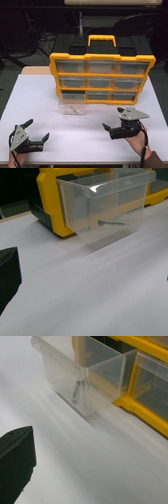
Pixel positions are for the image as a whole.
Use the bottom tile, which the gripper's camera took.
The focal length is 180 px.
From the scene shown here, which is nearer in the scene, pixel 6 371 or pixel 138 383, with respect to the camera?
pixel 138 383

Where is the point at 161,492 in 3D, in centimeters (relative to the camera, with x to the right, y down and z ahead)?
(9.4, 8.8, 20.4)

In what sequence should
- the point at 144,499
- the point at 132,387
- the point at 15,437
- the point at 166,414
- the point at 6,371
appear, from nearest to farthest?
the point at 15,437, the point at 144,499, the point at 166,414, the point at 132,387, the point at 6,371

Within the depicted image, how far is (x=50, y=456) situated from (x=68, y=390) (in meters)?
0.100

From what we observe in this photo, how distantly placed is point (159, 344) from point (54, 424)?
0.185m

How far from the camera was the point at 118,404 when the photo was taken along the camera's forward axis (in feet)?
0.999

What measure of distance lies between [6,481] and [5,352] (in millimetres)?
449

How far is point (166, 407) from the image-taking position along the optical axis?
0.238 meters

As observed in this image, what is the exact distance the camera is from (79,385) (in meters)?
0.229

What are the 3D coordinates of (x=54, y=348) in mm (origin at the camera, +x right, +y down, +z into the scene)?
(-38, -92, 234)

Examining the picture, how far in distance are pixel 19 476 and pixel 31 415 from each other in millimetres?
227

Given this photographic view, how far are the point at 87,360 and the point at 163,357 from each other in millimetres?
139

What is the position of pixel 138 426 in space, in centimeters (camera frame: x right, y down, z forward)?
(8.8, 1.0, 27.8)

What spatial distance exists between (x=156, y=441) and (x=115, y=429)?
0.210 ft

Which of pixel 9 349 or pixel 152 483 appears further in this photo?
pixel 9 349

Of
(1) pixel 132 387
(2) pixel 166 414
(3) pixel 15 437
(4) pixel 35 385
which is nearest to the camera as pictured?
(3) pixel 15 437

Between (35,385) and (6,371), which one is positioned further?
(6,371)

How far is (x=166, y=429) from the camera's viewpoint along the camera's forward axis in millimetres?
244

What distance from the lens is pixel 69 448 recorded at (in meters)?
0.251

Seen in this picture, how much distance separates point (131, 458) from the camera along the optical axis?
0.237m

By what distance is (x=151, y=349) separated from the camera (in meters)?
0.214

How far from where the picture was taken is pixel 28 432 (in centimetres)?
8.5

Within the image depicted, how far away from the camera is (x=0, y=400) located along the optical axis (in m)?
0.321
